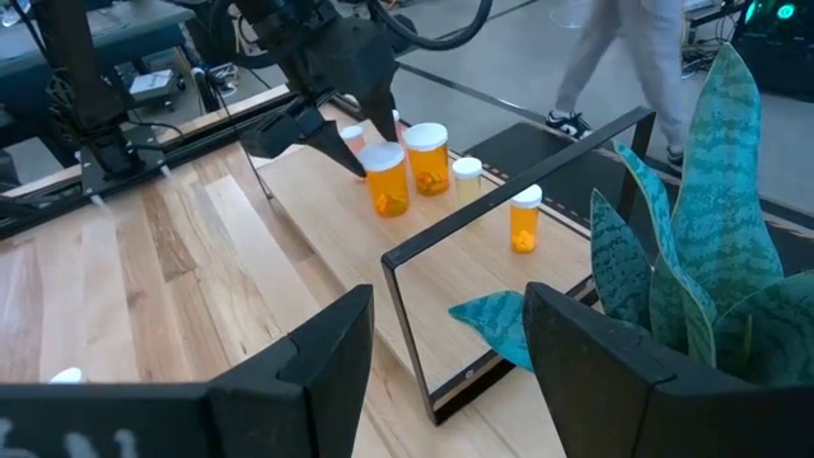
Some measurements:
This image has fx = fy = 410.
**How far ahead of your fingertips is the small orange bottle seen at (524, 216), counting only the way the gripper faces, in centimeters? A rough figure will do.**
It's 23 cm.

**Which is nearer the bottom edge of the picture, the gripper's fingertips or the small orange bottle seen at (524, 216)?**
The gripper's fingertips are nearer the bottom of the picture than the small orange bottle seen at (524, 216).

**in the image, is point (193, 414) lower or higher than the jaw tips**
In the image, point (193, 414) appears lower than the jaw tips.

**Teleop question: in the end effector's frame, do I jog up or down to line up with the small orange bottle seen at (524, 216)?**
The gripper should go down.

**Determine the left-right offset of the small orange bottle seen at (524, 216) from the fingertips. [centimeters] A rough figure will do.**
8 cm to the right or so.

